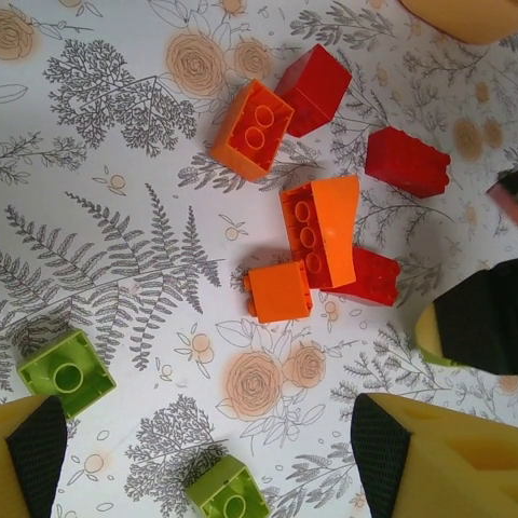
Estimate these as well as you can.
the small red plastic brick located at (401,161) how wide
4 cm
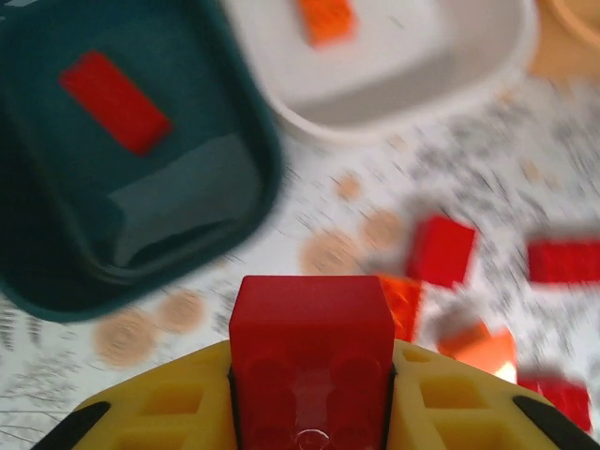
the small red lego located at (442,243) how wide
4 cm
